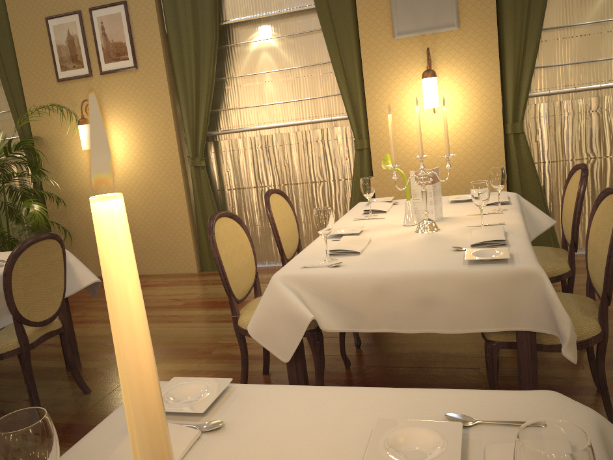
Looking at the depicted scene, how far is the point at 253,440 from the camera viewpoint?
113cm

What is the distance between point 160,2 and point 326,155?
6.88 feet

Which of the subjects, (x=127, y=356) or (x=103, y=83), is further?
(x=103, y=83)

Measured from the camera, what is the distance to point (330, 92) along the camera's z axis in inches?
204

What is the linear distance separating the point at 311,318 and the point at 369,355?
126cm

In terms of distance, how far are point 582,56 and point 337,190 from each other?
7.45 feet

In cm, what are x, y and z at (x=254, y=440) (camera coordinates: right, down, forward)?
(-10, 41, 114)

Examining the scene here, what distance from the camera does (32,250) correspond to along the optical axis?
285cm

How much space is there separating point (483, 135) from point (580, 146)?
0.77 metres

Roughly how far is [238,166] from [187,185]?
1.79 feet

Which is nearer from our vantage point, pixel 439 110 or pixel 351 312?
pixel 351 312

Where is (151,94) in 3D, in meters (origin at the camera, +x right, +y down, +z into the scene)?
(-1.47, -1.29, 5.43)

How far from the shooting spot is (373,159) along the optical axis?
4965 millimetres

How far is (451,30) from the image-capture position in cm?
455

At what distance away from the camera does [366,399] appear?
48.8 inches

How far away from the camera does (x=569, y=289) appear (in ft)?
10.00

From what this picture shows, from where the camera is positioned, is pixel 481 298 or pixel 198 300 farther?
pixel 198 300

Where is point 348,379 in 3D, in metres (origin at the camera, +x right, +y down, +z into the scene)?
(0.22, 0.78, 3.03)

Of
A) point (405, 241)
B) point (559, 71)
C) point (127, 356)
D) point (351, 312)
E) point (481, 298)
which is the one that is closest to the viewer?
point (127, 356)

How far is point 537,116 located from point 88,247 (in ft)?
14.7

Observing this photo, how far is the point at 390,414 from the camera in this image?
1171 mm

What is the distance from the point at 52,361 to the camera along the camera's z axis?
3790 mm

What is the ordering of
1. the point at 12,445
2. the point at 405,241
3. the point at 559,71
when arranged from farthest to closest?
the point at 559,71
the point at 405,241
the point at 12,445
